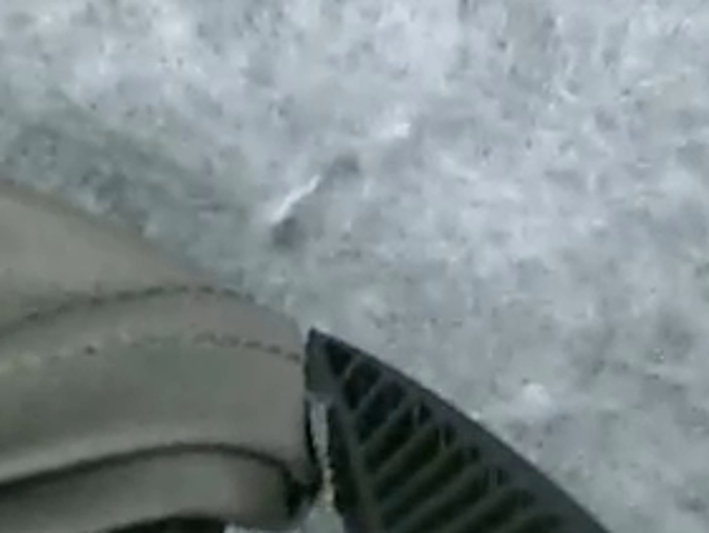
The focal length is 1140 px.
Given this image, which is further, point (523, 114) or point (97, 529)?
point (523, 114)

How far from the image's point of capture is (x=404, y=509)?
10.4 centimetres

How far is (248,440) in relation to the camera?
0.115 metres

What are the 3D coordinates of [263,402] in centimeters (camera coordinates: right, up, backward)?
(-0.9, -1.4, -11.8)

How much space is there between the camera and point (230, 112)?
12.3 cm

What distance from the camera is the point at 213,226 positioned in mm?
126

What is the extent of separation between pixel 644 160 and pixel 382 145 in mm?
30

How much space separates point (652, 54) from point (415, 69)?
0.087 ft

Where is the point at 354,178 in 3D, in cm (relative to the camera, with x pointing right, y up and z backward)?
(0.0, 1.0, -12.6)

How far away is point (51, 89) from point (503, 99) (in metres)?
0.049

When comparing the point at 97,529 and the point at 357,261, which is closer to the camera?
the point at 97,529

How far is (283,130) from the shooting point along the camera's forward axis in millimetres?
124

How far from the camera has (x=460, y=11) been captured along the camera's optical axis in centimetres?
12.3

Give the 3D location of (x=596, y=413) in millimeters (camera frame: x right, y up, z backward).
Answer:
(28, -17, -134)

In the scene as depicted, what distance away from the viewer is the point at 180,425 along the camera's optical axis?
0.113 m

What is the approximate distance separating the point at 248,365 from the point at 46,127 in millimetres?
33

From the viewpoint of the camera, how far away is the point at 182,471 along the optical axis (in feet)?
0.356

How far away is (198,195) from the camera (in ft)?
0.409

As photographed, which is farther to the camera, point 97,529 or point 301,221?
point 301,221
